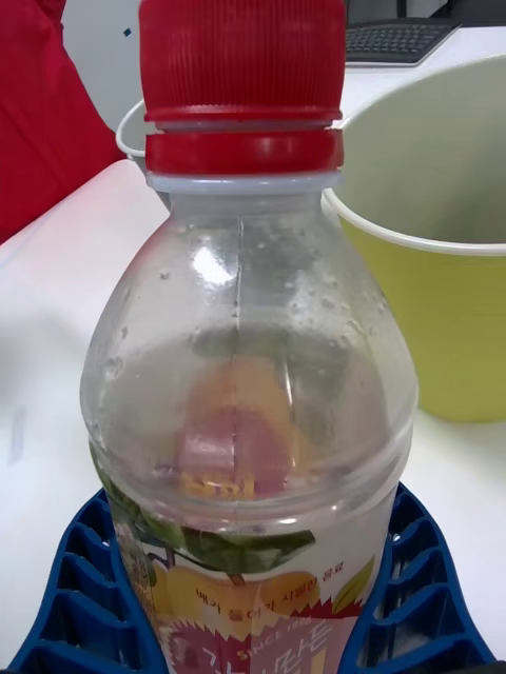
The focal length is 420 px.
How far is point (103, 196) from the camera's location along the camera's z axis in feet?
2.888

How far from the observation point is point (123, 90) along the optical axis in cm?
170.2

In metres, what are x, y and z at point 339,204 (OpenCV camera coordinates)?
(0.054, -0.080, 0.245)

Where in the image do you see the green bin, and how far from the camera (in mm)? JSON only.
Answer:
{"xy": [433, 285], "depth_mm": 228}

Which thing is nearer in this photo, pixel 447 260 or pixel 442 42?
pixel 447 260

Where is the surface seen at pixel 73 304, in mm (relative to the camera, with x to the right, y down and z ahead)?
(-280, -57, 661)

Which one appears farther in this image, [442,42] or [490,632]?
[442,42]

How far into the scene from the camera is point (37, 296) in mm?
707

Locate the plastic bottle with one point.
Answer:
(248,401)

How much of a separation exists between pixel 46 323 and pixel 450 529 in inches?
23.75

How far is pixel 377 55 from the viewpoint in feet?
2.721

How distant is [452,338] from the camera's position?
0.263 metres

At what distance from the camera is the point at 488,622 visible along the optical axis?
11.03 inches

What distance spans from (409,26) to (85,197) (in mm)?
784

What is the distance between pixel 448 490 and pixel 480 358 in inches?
5.13

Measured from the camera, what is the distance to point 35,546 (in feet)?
1.362

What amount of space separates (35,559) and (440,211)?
51.0 cm

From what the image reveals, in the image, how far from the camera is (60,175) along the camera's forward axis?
3.015 ft

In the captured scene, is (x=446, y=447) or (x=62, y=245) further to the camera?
(x=62, y=245)
